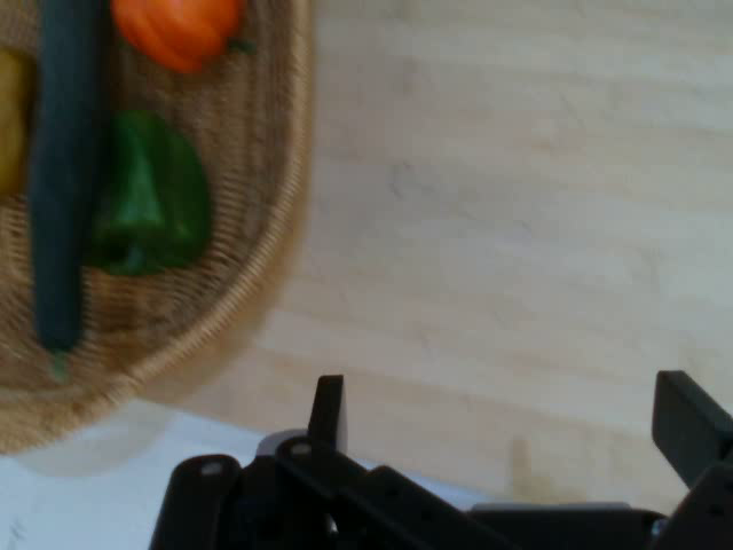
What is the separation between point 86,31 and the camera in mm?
363

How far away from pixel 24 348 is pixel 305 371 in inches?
6.54

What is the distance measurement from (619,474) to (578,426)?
2.9 centimetres

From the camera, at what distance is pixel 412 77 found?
0.424 meters

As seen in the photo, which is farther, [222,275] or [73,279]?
[222,275]

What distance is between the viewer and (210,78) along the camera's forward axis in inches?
17.20

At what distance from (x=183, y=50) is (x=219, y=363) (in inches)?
7.16

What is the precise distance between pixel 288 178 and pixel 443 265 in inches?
3.92

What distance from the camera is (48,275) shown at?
1.013 ft

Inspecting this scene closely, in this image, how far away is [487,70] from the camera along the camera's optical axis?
414 millimetres

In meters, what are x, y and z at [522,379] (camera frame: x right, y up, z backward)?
(0.082, -0.056, -0.369)

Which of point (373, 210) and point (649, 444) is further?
point (373, 210)

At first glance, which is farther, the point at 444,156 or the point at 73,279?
the point at 444,156

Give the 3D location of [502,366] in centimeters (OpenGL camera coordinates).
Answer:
(7.2, -4.9, -37.3)

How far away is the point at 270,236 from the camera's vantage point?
0.358 m

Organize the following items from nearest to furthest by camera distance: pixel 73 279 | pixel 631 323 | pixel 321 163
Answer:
pixel 73 279 → pixel 631 323 → pixel 321 163

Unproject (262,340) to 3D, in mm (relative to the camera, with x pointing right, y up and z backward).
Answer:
(-61, -39, -402)

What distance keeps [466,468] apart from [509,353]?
0.064 m

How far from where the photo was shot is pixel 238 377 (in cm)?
40.0

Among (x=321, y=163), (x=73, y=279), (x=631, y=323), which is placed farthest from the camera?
(x=321, y=163)

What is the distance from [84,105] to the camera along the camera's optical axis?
0.343 m

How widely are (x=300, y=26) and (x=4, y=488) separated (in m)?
0.318

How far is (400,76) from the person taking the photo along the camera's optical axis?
42.6cm
